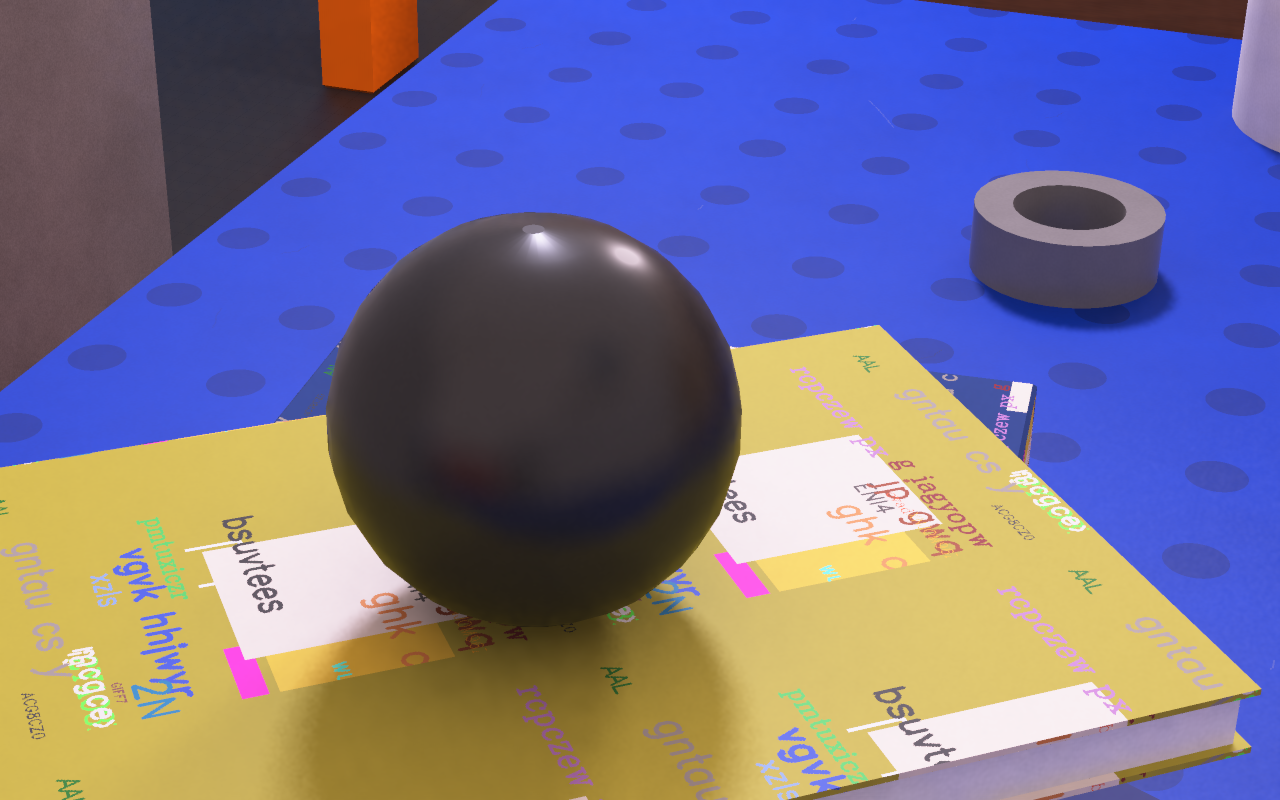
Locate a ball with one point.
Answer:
[534, 419]

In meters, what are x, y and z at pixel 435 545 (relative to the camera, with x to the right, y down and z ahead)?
(-0.026, 0.019, 0.294)

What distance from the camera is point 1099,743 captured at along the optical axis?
0.305 m

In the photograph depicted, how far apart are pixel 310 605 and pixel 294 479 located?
0.036 metres

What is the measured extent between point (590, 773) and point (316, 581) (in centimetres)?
6.0

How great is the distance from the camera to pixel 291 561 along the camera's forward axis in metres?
0.334

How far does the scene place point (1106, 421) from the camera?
1.904ft

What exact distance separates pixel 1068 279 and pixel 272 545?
0.347 meters

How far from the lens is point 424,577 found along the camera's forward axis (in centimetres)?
30.0

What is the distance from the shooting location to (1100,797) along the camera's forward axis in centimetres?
41.2

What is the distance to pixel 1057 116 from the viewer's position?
2.519 ft

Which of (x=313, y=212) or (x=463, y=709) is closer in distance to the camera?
(x=463, y=709)

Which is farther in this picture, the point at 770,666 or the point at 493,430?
the point at 770,666

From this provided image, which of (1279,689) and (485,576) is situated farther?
(1279,689)

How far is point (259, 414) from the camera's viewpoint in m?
0.577

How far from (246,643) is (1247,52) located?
525mm

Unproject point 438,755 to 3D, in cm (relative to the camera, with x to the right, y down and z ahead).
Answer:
(-2.6, 4.6, 29.4)

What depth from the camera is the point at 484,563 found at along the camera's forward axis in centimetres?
29.3
